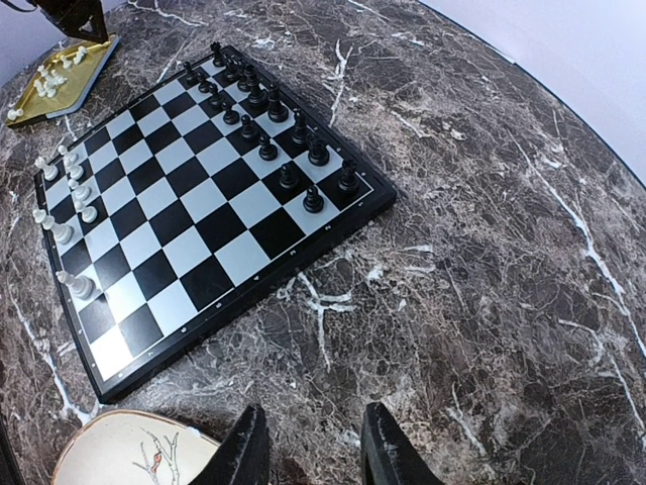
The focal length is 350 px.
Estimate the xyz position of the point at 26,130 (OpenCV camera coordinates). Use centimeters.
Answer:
(-42.4, -16.6, 37.0)

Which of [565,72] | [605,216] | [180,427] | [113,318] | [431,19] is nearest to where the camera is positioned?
[180,427]

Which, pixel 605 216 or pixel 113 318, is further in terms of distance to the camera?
pixel 605 216

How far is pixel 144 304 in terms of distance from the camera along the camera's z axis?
9.38 inches

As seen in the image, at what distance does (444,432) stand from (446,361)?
5.2cm

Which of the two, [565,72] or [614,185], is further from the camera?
[565,72]

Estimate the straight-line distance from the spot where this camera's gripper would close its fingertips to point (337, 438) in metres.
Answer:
0.14

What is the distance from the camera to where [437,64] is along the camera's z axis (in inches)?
13.75

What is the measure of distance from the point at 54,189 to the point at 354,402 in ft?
1.16

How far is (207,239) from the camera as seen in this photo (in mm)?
257

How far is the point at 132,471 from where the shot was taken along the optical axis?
0.19 m

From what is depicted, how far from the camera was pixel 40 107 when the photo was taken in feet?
1.26

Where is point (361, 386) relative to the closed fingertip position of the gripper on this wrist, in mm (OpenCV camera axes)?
(33, 46, 129)

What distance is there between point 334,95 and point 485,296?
0.785 ft

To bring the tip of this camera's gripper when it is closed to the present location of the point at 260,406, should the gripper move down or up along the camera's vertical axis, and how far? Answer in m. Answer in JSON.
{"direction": "down", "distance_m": 0.061}

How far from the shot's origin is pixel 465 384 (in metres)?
0.22

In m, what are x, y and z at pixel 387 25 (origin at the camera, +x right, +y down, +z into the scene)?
(0.096, -0.285, 0.386)

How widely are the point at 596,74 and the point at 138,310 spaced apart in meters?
0.53

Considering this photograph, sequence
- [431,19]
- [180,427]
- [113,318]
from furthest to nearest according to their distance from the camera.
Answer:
[431,19]
[113,318]
[180,427]

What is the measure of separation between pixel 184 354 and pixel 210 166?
0.513ft

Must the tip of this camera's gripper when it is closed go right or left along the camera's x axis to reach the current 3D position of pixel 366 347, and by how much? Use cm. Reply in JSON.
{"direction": "right", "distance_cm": 3.7}

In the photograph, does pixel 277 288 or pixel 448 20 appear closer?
pixel 277 288

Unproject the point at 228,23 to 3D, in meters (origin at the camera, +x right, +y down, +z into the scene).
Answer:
(-0.121, -0.311, 0.413)

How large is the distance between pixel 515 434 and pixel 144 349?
0.914 feet

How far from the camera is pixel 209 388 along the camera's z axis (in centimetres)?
22.7

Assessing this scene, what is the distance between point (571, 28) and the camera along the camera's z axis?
27.1 centimetres

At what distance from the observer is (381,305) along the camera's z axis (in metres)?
0.24
